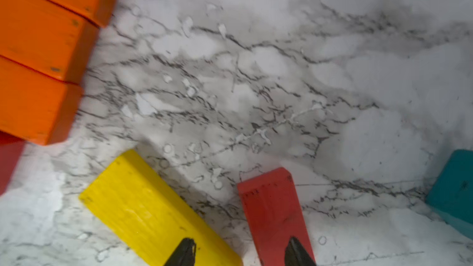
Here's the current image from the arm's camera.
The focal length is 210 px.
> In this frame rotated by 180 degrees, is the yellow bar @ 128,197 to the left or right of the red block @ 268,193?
Right
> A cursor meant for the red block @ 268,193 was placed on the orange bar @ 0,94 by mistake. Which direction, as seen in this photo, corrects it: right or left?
Right
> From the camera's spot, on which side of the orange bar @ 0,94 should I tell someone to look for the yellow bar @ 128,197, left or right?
Right
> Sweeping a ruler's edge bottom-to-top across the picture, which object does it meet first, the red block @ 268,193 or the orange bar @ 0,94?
The red block
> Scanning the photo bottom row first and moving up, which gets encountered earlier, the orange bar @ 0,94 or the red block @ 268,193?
The red block
